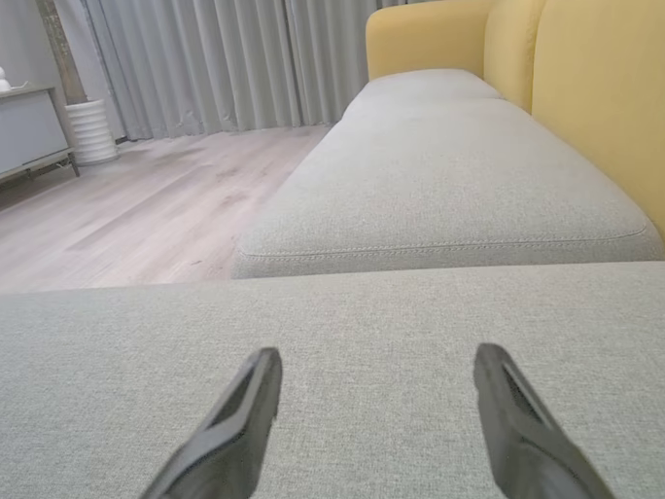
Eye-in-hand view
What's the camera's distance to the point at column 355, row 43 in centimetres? About 349 cm
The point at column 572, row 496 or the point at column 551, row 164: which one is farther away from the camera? The point at column 551, row 164
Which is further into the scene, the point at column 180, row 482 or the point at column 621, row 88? The point at column 621, row 88
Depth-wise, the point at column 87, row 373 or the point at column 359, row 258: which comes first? The point at column 87, row 373
